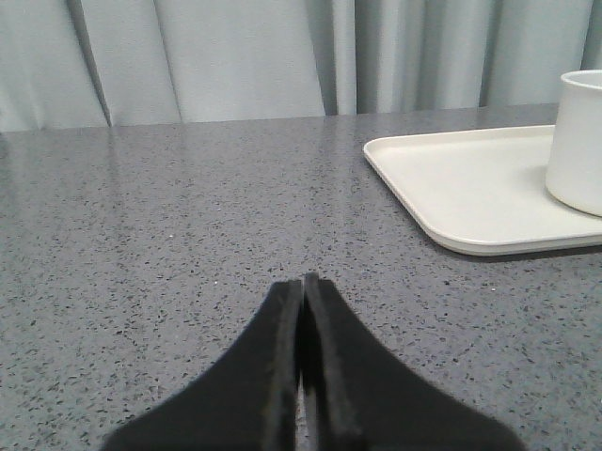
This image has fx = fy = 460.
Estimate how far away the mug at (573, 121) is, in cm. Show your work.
True span ≈ 9.9 cm
Edge pixels: (573, 71), (573, 208)
Span in the image = 208 − 71 = 137 px
Distance from the camera = focal length × true span ÷ span in the image = 460 × 9.9 ÷ 137 = 33.2 cm
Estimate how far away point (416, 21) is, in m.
0.603
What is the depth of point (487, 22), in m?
0.598
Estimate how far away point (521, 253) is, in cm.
28.5
